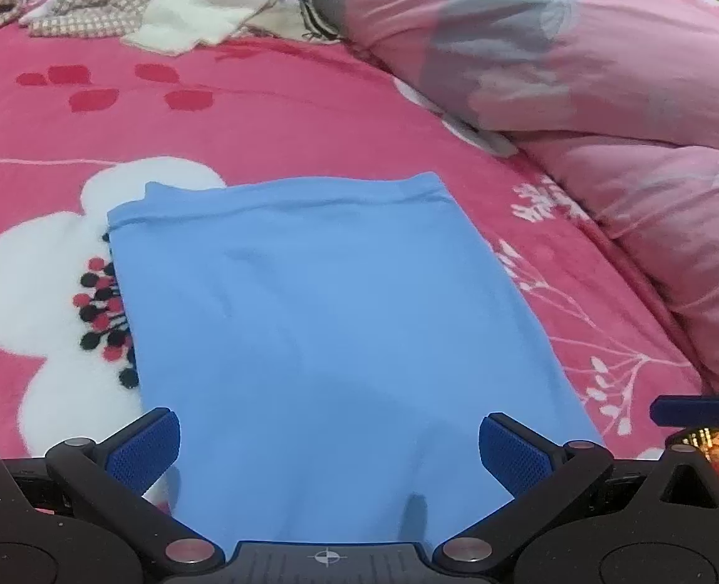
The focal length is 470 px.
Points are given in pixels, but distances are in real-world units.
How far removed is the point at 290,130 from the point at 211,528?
33.4 centimetres

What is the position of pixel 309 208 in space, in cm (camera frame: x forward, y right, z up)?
(30.1, -3.2, 5.4)

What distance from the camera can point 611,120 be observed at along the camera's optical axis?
0.409 m

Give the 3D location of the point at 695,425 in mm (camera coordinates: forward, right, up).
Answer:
(213, 196, -74)

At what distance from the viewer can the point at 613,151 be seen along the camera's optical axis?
0.419 metres

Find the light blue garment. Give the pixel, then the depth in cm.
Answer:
[328, 332], 24.9 cm

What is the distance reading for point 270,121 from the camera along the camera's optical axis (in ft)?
1.312

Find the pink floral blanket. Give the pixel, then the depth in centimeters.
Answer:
(15,101), 30.6 centimeters

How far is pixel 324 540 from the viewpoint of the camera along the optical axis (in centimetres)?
17.8

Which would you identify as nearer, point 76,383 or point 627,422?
point 76,383

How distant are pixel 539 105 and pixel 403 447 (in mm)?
392

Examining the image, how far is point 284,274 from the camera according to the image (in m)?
0.263

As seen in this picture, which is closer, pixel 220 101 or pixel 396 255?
pixel 396 255

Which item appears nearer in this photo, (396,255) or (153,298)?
(153,298)

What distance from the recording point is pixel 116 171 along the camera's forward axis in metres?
0.292

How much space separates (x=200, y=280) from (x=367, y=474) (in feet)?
0.437

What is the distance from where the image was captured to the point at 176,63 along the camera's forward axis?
1.413ft

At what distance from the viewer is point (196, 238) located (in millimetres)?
261

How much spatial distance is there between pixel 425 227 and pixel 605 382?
183 millimetres
